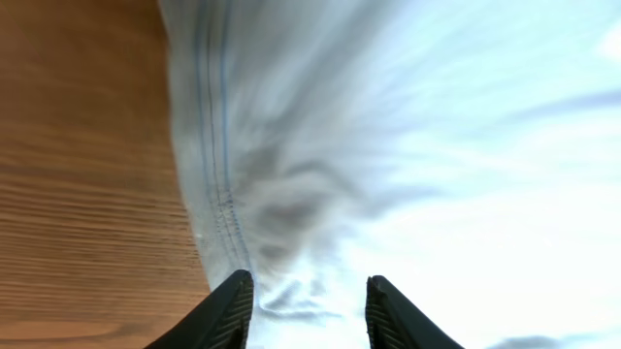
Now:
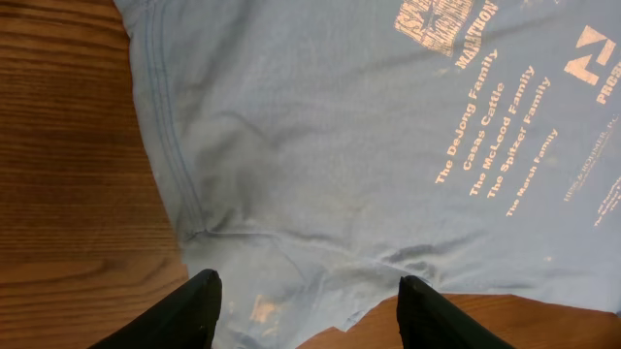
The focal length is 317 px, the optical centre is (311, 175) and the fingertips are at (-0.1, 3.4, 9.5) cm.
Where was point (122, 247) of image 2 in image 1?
[147, 312]
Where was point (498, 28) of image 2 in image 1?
out of view
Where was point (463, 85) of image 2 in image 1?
out of view
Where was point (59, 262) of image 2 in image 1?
[68, 321]
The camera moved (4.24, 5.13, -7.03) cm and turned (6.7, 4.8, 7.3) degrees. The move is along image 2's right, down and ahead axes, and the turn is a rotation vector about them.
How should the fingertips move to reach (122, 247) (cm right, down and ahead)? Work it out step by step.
Same point in image 1: (147, 312)
Lens distortion: small
Corrected for the turn = (147, 312) rotated by (-6.7, -4.8, -7.3) degrees = (123, 391)
Disparity in y = 391 - 247 = 144 px
Pixels from centre = 391 - 175 = 216 px
Depth = (focal length * move down - pixels from centre * move ahead) / disparity = (317 * 5.13 - 216 * (-7.03)) / 144 = (1626.21 - (-1518.48)) / 144 = 3144.69 / 144 = 21.8 cm
Right of the camera: about -13.1 cm
Down from the camera: about 5.1 cm
From the fingertips = (right, down, depth) - fingertips = (-13.1, 5.1, 21.8) - (-0.1, 3.4, 9.5) = (-13.0, 1.7, 12.3) cm
Between the fingers? no
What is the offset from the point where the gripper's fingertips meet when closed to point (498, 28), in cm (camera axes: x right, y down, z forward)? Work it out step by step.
Same point in image 1: out of view, so can't triangulate
Estimated depth: about 23.4 cm
Right of the camera: about 14.0 cm
Down from the camera: about -11.0 cm
From the fingertips = (right, down, depth) - fingertips = (14.0, -11.0, 23.4) - (-0.1, 3.4, 9.5) = (14.1, -14.4, 13.9) cm
Between the fingers? no
